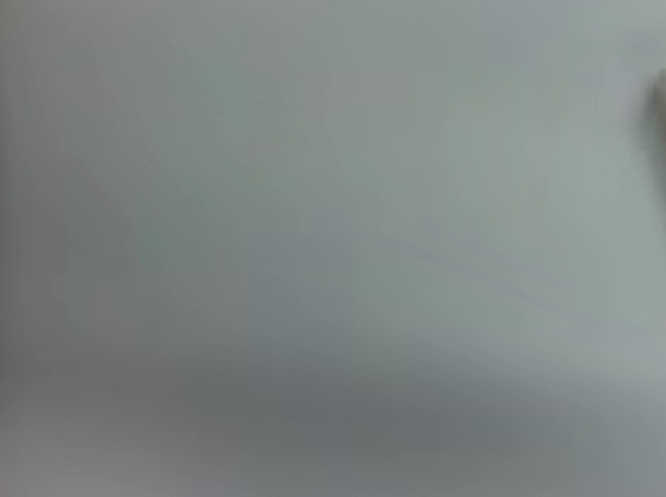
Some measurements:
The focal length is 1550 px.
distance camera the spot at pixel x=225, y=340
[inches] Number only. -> 8.9
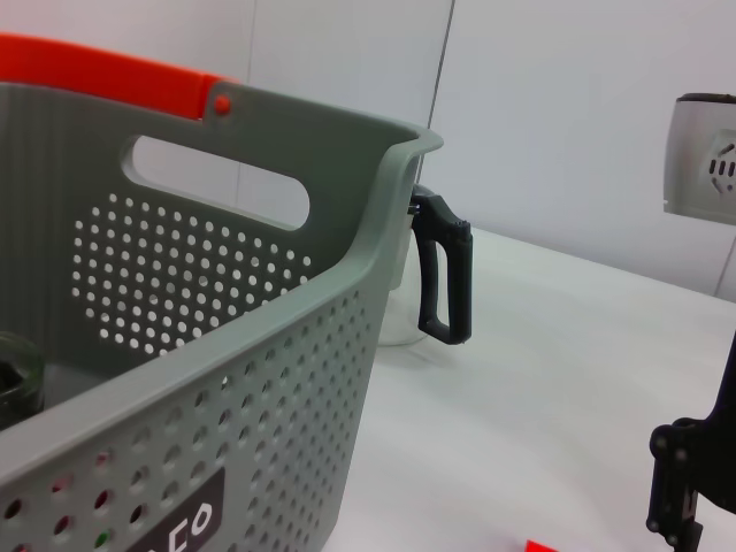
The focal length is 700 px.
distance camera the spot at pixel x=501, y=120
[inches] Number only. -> 33.9
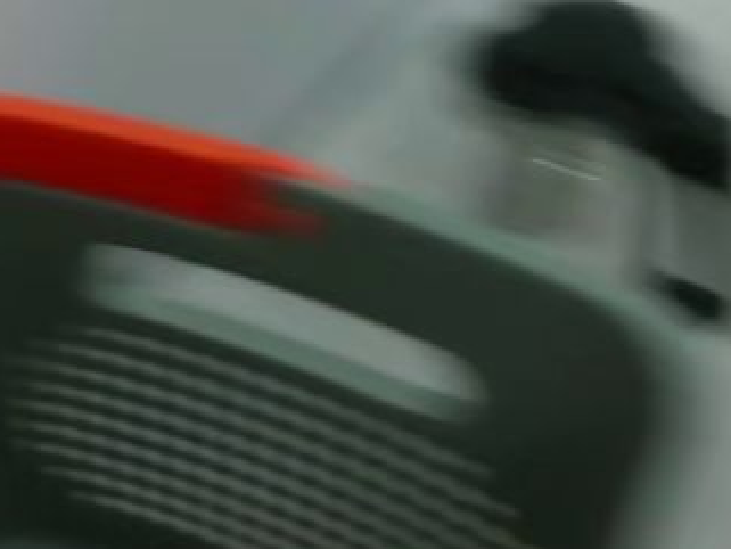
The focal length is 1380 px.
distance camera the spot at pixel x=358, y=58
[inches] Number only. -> 28.7
